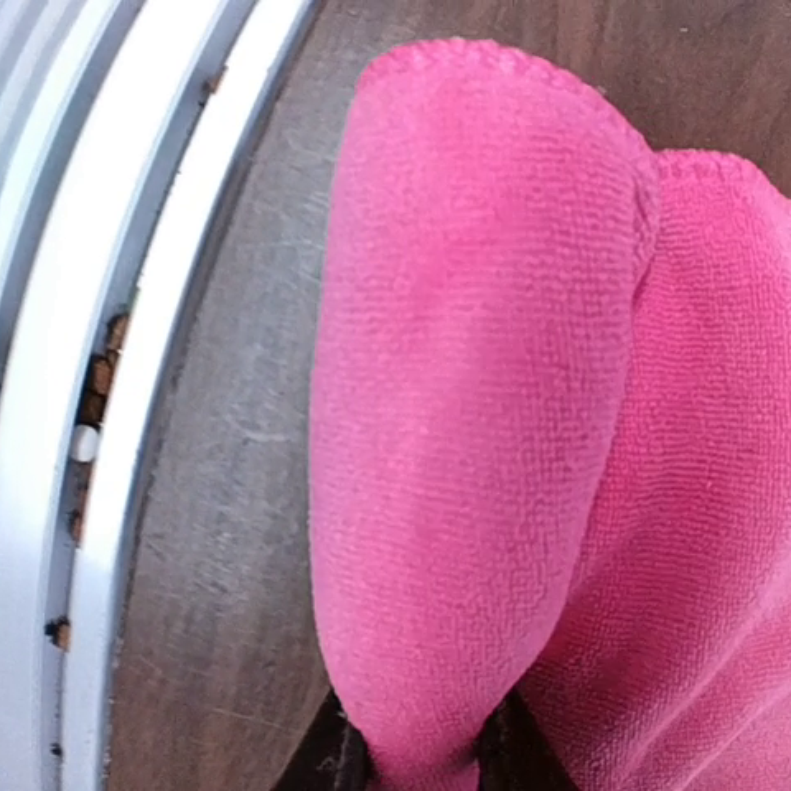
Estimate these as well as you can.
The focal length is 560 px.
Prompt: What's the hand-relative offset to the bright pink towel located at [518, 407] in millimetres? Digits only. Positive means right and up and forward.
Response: (10, 60, -6)

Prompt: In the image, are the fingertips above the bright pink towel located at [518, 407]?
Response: no

